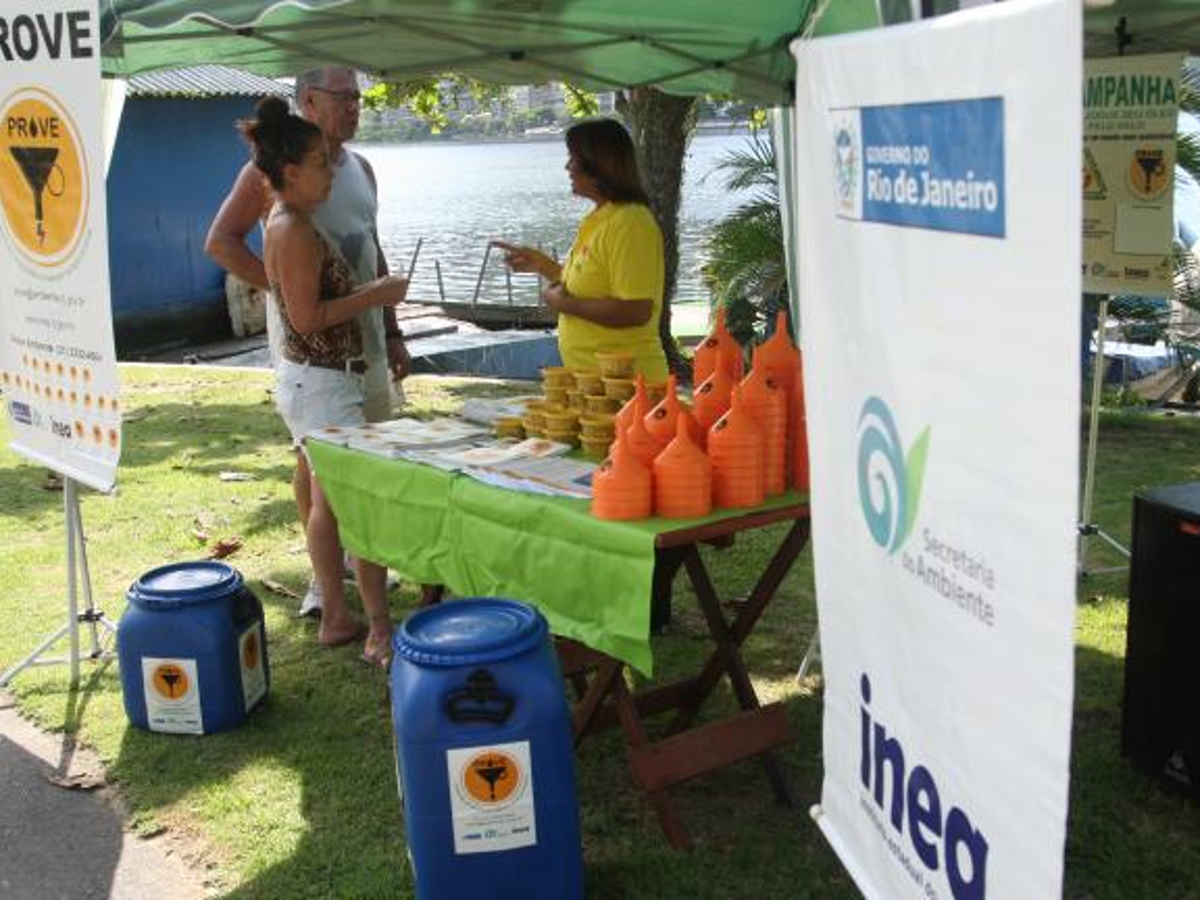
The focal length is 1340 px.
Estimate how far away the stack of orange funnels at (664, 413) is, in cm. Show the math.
Edge pixels: (673, 377), (661, 449)
Physical span ≈ 20.3 cm
Apparent span = √((673 - 661)² + (449 - 377)²) = 73 px
Distance = focal length × physical span / apparent span = 1340 × 20.3 / 73 = 372.6 cm
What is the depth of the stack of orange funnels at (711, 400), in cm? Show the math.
Edge pixels: (732, 378), (695, 417)
Physical span ≈ 16.0 cm
Apparent span = √((732 - 695)² + (417 - 378)²) = 54 px
Distance = focal length × physical span / apparent span = 1340 × 16.0 / 54 = 397.0 cm
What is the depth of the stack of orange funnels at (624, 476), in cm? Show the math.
Edge pixels: (623, 440), (623, 522)
Physical span ≈ 21.9 cm
Apparent span = 522 - 440 = 82 px
Distance = focal length × physical span / apparent span = 1340 × 21.9 / 82 = 357.9 cm
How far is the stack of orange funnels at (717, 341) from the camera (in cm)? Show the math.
Edge pixels: (724, 306), (695, 385)
Physical span ≈ 26.3 cm
Apparent span = √((724 - 695)² + (385 - 306)²) = 84 px
Distance = focal length × physical span / apparent span = 1340 × 26.3 / 84 = 419.5 cm
